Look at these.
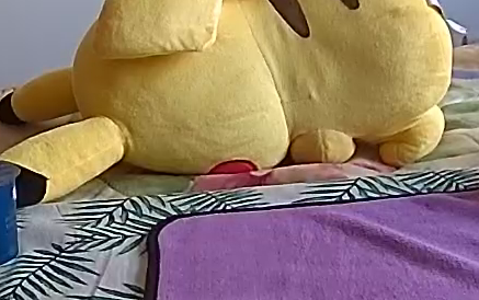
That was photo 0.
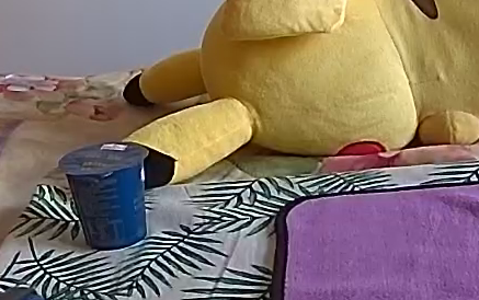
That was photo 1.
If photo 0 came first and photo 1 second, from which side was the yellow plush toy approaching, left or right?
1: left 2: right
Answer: 1
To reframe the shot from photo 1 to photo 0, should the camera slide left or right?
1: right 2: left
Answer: 1
